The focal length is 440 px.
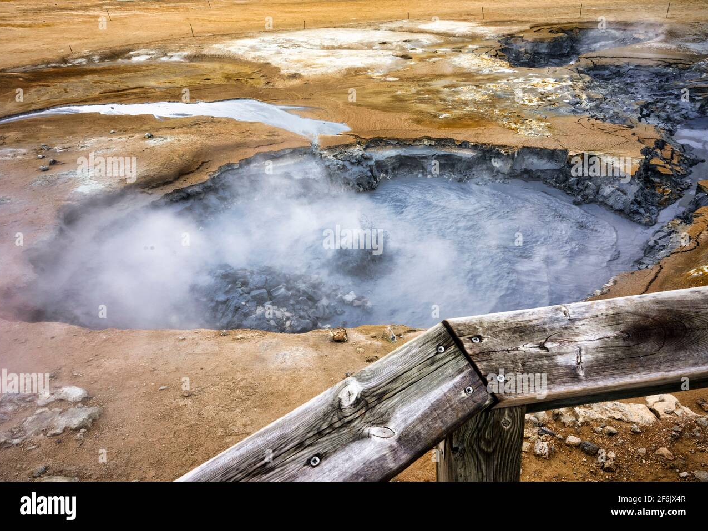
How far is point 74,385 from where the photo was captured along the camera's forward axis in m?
3.80

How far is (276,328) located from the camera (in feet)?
18.5

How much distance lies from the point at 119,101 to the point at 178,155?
5.44m

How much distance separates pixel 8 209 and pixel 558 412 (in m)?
7.98

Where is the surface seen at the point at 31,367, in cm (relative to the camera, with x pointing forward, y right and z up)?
(403, -299, -95)

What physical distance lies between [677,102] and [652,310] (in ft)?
43.3

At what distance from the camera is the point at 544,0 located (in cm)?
2213

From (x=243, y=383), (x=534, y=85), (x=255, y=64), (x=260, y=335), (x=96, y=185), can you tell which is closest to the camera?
(x=243, y=383)

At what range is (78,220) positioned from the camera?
6746mm

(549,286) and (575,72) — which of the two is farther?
(575,72)

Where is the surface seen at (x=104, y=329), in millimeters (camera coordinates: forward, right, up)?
(4739, -2714, -700)

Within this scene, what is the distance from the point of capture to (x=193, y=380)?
154 inches

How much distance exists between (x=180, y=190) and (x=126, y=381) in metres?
4.51

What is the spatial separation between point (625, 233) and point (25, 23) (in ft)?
92.6

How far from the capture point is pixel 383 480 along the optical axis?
0.82 metres

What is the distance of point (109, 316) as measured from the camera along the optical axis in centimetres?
558

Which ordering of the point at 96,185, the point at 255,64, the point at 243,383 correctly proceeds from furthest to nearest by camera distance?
the point at 255,64 → the point at 96,185 → the point at 243,383

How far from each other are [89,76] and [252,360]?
14690 millimetres

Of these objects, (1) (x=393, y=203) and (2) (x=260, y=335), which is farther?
(1) (x=393, y=203)

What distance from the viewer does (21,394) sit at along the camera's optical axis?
367cm

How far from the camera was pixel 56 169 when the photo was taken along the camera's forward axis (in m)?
8.00

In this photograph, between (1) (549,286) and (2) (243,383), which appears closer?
(2) (243,383)

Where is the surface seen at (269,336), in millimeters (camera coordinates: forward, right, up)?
(4767, -926, -776)
